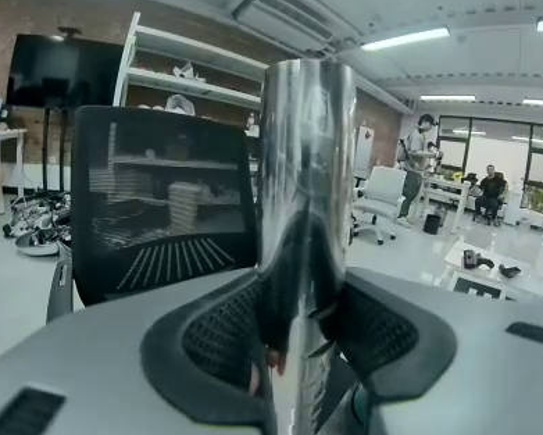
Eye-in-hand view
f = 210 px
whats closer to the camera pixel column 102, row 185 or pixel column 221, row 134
Closer: pixel column 102, row 185

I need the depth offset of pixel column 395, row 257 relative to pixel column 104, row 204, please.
By about 1.73 meters.

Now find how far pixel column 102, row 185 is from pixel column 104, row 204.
~0.04 meters

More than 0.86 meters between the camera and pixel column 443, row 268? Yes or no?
Yes.

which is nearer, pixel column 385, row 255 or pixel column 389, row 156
Pixel column 385, row 255, I think.

